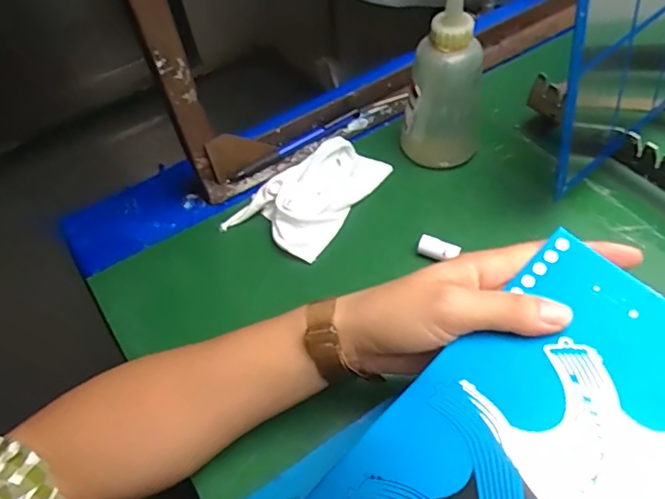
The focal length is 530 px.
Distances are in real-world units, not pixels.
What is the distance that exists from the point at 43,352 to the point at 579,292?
25.71 inches

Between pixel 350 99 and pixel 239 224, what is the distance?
0.165 m

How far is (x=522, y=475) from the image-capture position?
0.225m

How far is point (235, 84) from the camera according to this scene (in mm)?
1974

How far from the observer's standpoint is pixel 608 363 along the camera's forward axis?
24.2cm

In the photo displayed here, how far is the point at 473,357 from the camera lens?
0.256m

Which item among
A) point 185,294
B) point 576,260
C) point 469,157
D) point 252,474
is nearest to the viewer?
point 576,260

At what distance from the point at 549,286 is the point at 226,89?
186.6 cm

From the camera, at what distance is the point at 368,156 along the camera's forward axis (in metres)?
0.475

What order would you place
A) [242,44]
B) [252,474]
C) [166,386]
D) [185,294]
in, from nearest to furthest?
[166,386] < [252,474] < [185,294] < [242,44]

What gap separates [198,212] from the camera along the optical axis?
45.6 cm

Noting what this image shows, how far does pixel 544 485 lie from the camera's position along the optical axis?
0.726ft

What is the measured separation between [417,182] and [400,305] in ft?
0.694

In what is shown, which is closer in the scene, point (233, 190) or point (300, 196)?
point (300, 196)

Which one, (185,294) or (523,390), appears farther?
(185,294)

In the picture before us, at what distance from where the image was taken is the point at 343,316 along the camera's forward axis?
11.24 inches

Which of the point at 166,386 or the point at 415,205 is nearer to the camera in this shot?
the point at 166,386

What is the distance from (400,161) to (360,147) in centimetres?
3.8

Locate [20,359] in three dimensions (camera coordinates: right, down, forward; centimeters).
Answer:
(-39.1, 13.8, 66.8)

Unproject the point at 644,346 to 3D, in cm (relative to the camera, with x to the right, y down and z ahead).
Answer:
(14.3, 4.4, 24.3)

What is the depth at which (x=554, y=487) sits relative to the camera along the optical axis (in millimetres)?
220

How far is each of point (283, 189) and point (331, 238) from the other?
56 mm

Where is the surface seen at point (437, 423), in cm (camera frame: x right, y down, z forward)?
(4.8, 8.0, 24.5)
